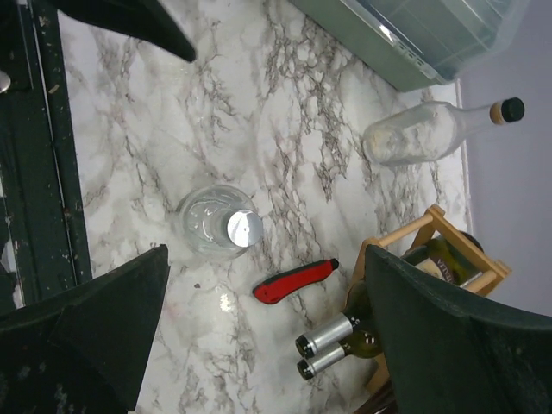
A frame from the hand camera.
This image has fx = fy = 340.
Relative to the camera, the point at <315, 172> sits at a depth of 23.0 inches.
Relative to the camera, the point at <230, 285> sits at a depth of 21.0 inches.
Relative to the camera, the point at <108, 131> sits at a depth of 18.6 inches.
